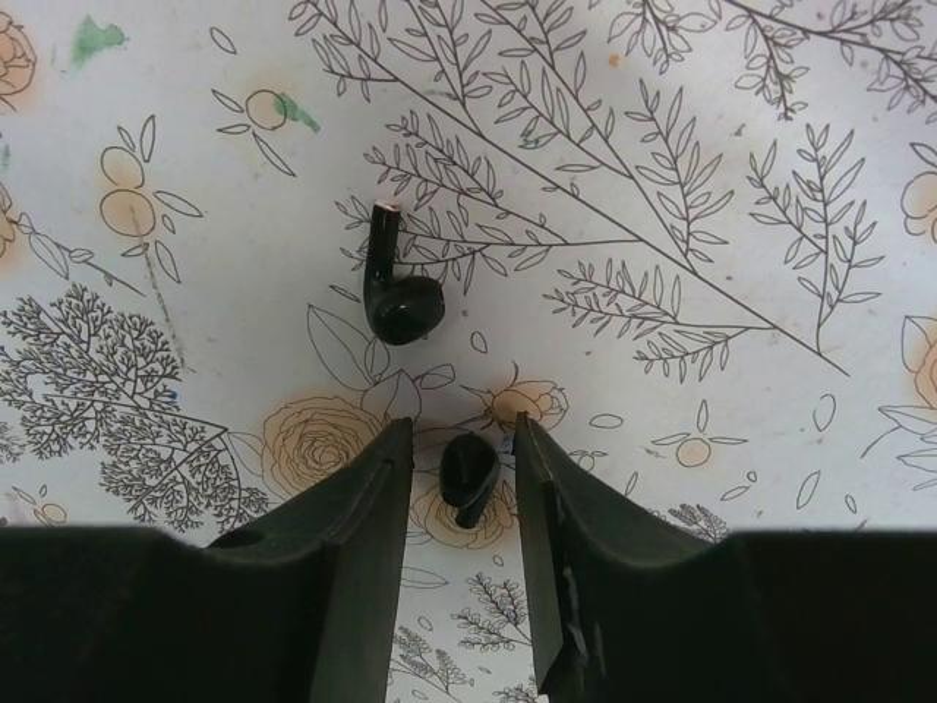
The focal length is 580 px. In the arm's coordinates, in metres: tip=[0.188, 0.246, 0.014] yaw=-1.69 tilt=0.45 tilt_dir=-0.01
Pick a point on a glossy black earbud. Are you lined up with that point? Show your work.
Glossy black earbud: at (470, 467)
Spot straight below the gripper: (464, 425)
Error right in the picture ≈ 0.001 m
Error up in the picture ≈ -0.010 m
Picture right, in the arm's axes = (cos(yaw), sin(yaw)) = (cos(-1.69), sin(-1.69)) = (-0.119, -0.993)
Picture up, in the arm's axes = (-sin(yaw), cos(yaw)) = (0.993, -0.119)
Move = error right × picture right + error up × picture up = 0.001 × (-0.119, -0.993) + (-0.010) × (0.993, -0.119) = (-0.010, 0.000) m
Target = tip + move = (0.188, 0.246) + (-0.010, 0.000) = (0.178, 0.246) m
Length of the move = √((-0.010)² + 0.000²) = 0.010 m
Lined up (within 0.02 m)? 0.010 < 0.02, so yes
